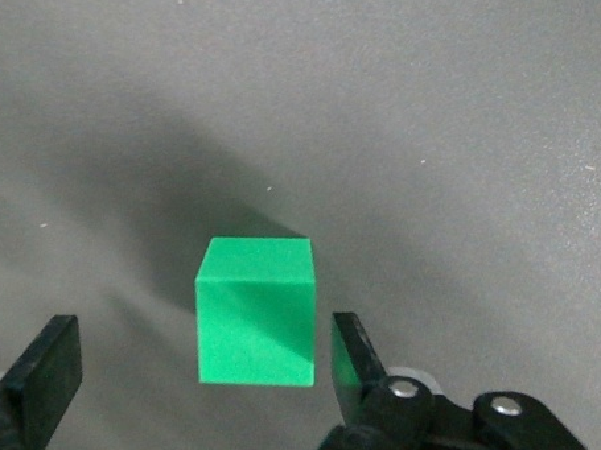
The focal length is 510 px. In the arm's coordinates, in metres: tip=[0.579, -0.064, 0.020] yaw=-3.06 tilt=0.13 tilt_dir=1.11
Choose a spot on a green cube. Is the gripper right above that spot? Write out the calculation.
Green cube: at (255, 312)
Where the gripper would land: (207, 354)
Offset right in the picture ≈ 0.016 m
Offset up in the picture ≈ 0.022 m
Picture right, in the arm's axes = (cos(yaw), sin(yaw)) = (cos(-3.06), sin(-3.06)) = (-0.997, -0.082)
Picture up, in the arm's axes = (-sin(yaw), cos(yaw)) = (0.082, -0.997)
Move = offset right * picture right + offset up * picture up = 0.016 * (-0.997, -0.082) + 0.022 * (0.082, -0.997) = (-0.014, -0.023) m
Goal = tip + move = (0.579, -0.064) + (-0.014, -0.023) = (0.565, -0.087) m
Length of the move = sqrt((-0.014)^2 + (-0.023)^2) = 0.027 m
Lined up (within 0.02 m)? 0.027 >= 0.02, so no
